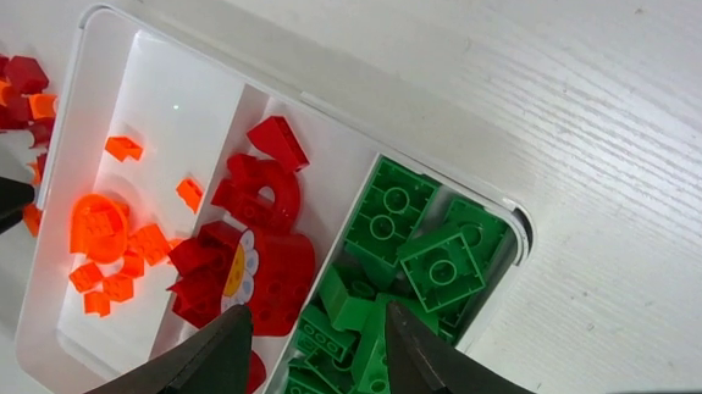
Does the small orange brick at (x=86, y=277) appear somewhere other than left of the photo's centre? Answer: no
If this image were projected onto a thin screen and watched from in front of the screen, would the small orange brick at (x=86, y=277) appear to the right or left of the green brick at (x=438, y=265)? Answer: left
Scanning the image column by column from right to left, which do you reach first, the green brick at (x=438, y=265) or the small orange lego at (x=121, y=146)? Answer: the green brick
Which of the small orange lego at (x=121, y=146) or the small orange brick at (x=86, y=277) has the larger y coordinate if y increases upward in the image? Answer: the small orange lego
